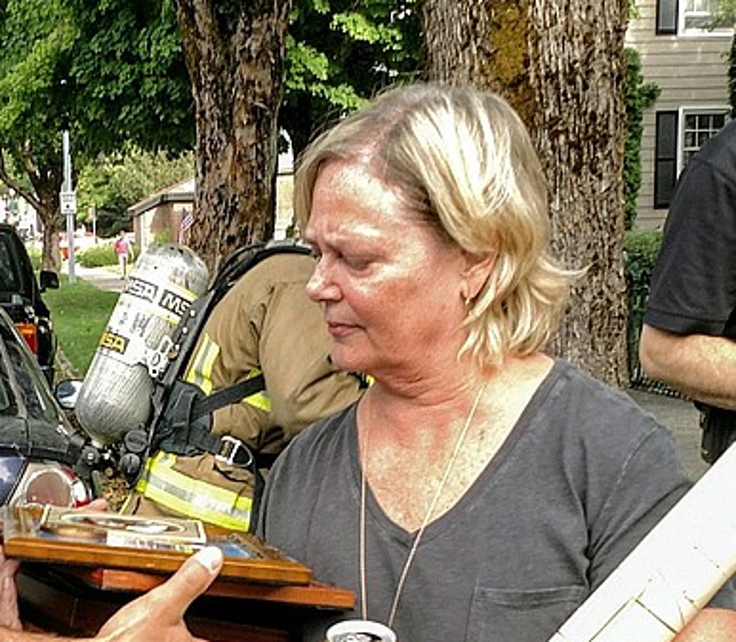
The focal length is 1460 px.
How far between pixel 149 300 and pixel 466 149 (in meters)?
2.63

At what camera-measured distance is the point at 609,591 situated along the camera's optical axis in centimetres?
160

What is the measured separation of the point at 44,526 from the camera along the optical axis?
1.72 metres

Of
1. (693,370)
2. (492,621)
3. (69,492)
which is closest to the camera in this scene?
(492,621)

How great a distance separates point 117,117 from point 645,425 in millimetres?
20206

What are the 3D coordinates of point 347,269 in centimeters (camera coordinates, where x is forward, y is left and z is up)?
(186, 3, 6)

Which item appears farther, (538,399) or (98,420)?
(98,420)

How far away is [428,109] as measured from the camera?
73.4 inches

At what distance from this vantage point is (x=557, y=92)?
15.1ft

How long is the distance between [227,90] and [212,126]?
0.93ft

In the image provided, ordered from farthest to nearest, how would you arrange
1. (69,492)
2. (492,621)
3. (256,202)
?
(256,202), (69,492), (492,621)

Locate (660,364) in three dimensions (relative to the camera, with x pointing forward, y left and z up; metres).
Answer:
(3.40, -0.67, -0.10)

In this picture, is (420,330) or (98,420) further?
(98,420)

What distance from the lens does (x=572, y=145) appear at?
466 centimetres

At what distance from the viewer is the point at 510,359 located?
1.90 metres

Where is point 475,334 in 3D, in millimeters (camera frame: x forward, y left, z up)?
(1862, -135, -19)

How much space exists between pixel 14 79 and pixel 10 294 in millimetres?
8624

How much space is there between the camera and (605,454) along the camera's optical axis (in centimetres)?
176

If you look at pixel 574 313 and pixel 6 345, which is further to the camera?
pixel 6 345

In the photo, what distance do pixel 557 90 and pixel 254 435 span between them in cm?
158

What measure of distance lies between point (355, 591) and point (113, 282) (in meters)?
54.0

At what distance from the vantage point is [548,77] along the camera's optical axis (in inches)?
181

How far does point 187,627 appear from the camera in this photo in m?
1.70
